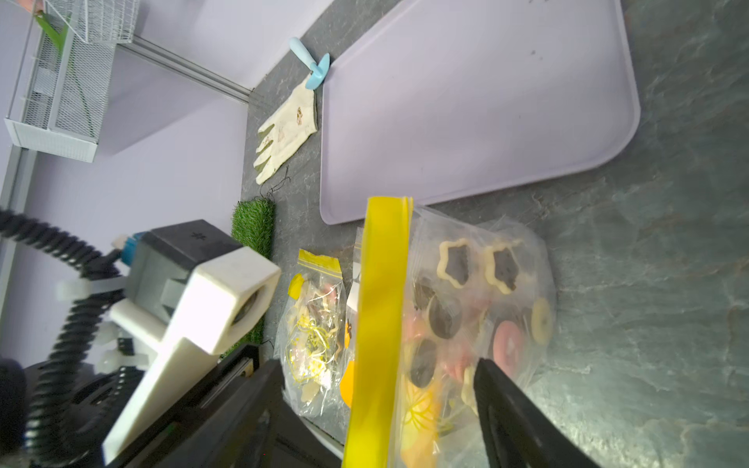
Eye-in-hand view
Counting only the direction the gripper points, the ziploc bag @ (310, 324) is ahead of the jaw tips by 21 cm.
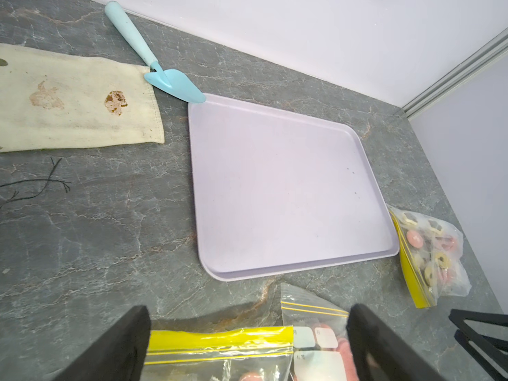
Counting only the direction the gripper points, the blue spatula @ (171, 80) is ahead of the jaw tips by 33 cm.
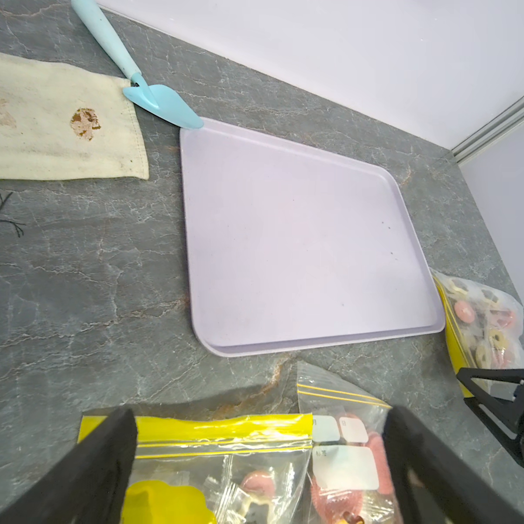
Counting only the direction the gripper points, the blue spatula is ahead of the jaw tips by 33 cm.
